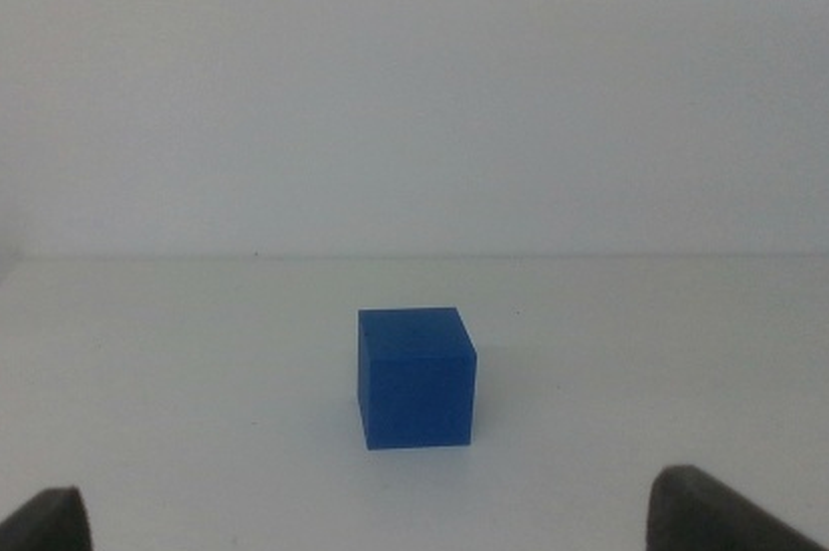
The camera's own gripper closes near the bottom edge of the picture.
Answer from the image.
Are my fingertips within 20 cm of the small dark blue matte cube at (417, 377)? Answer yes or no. no
